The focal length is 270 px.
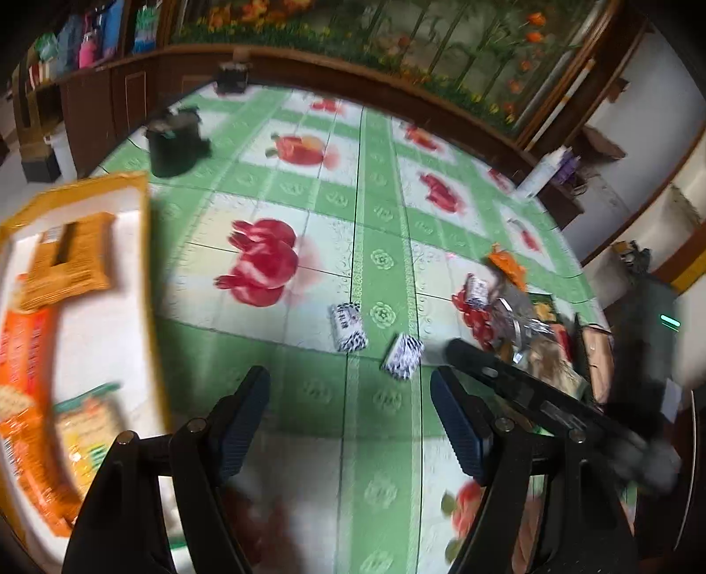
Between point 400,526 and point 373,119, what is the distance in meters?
0.585

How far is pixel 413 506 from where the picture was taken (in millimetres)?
145

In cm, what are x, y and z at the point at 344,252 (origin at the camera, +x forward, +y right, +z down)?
(23.9, -0.6, -3.9)

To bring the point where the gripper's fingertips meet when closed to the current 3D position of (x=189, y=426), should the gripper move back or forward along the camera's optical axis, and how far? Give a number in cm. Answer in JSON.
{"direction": "back", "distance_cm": 6.3}

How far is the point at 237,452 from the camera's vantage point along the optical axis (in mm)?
72

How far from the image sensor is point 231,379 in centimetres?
15.5

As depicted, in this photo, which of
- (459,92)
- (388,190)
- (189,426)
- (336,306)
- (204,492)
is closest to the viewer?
(204,492)

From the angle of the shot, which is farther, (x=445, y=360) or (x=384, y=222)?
(x=384, y=222)

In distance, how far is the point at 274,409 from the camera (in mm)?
155

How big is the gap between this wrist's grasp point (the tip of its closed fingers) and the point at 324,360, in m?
0.057

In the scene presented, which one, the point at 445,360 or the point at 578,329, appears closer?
the point at 445,360

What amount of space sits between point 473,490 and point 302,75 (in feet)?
4.231

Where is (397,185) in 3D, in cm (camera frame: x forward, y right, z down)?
(33.3, 6.2, -14.7)

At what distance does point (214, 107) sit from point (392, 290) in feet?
1.307

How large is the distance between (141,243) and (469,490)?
0.973ft

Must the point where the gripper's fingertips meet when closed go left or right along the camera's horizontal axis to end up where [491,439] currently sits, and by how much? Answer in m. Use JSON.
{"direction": "right", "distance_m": 0.043}

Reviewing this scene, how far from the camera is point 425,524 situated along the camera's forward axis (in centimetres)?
13.8

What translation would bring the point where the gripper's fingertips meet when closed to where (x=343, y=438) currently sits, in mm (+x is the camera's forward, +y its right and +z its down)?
(29, -4, 57)

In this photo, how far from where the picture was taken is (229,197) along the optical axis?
0.229m

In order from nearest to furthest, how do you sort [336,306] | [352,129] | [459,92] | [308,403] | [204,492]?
[204,492]
[308,403]
[336,306]
[352,129]
[459,92]

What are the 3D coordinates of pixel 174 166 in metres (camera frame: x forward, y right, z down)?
(0.211, -0.181, -0.133)

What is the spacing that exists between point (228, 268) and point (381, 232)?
6.06 inches

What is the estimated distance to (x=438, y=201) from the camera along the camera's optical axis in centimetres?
35.0

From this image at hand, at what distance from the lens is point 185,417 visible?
5.18 inches

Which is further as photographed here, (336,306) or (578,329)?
(578,329)

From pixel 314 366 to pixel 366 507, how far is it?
105 millimetres

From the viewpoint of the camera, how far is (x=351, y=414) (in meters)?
0.170
